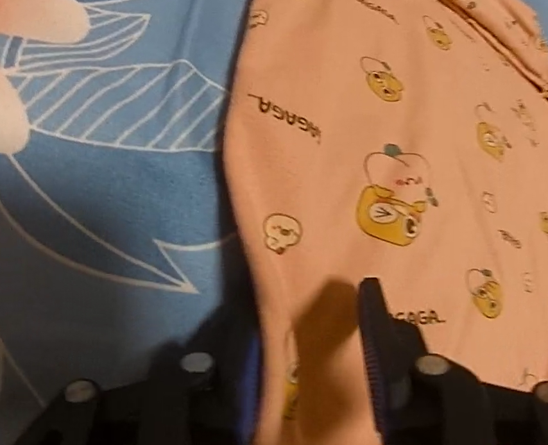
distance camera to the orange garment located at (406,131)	17.0 cm
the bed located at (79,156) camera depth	9.8 cm
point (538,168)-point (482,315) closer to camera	point (482,315)
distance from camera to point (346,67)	16.1 cm
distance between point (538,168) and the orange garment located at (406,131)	15.9 cm
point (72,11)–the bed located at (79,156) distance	5.5 cm
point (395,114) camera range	17.0 cm
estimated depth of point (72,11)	10.6 cm
